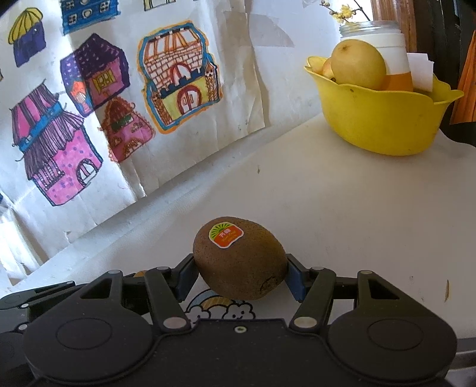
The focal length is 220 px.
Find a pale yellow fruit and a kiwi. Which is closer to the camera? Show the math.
Pale yellow fruit: at (357, 63), depth ≈ 14.6 cm
Kiwi: at (245, 269), depth ≈ 10.7 cm
Comparison: 10.7 < 14.6
Closer to the camera: kiwi
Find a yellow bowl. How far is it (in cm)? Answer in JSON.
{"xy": [386, 123], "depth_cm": 18.1}
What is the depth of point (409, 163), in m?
0.213
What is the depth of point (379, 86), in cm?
15.7
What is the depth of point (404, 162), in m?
0.217
